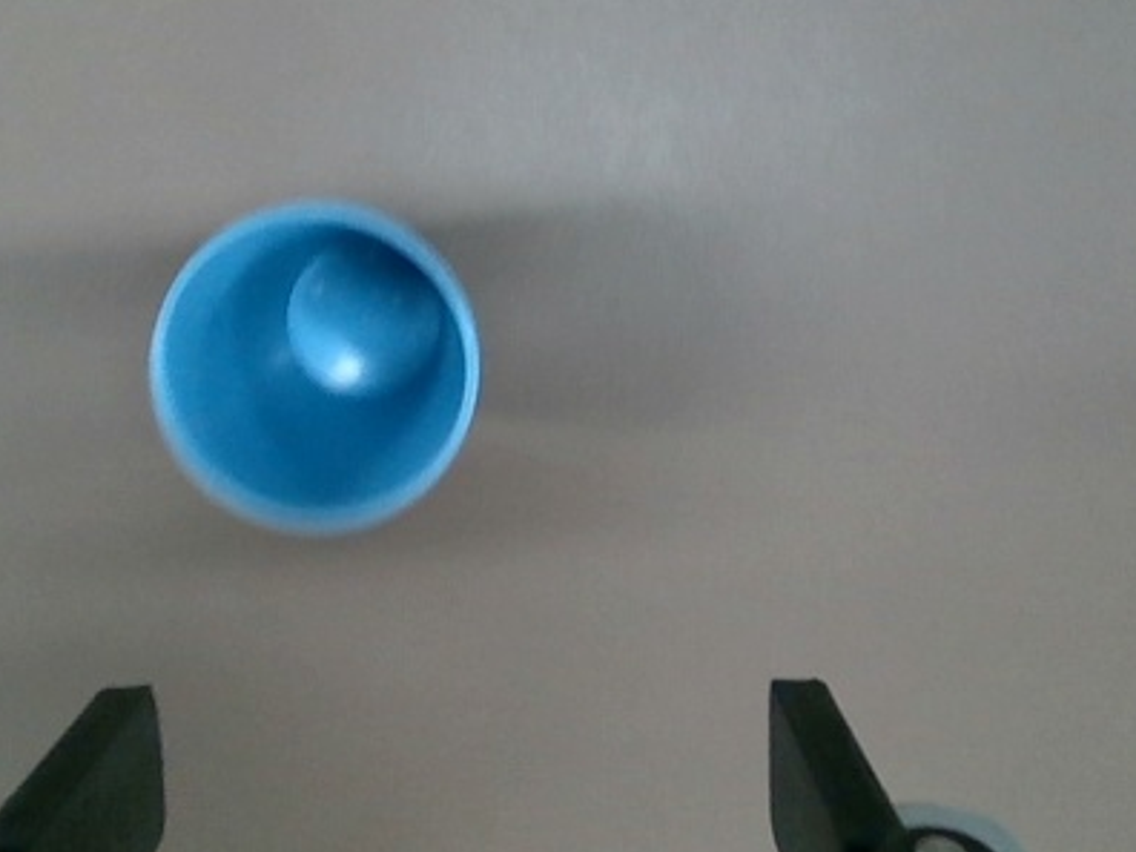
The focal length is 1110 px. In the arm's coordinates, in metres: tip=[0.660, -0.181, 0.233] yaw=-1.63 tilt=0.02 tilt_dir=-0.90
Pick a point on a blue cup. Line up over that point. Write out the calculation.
Blue cup: at (316, 337)
Spot straight below the gripper: (491, 405)
Gap right in the picture: about -0.062 m
Gap up in the picture: about 0.025 m
Picture right, in the arm's axes = (cos(yaw), sin(yaw)) = (cos(-1.63), sin(-1.63)) = (-0.059, -0.998)
Picture up, in the arm's axes = (-sin(yaw), cos(yaw)) = (0.998, -0.059)
Move = gap right * picture right + gap up * picture up = -0.062 * (-0.059, -0.998) + 0.025 * (0.998, -0.059) = (0.029, 0.060) m
Goal = tip + move = (0.660, -0.181) + (0.029, 0.060) = (0.689, -0.121) m
Length of the move = sqrt(0.029^2 + 0.060^2) = 0.067 m
Already lined up (within 0.02 m)? 0.067 >= 0.02, so no
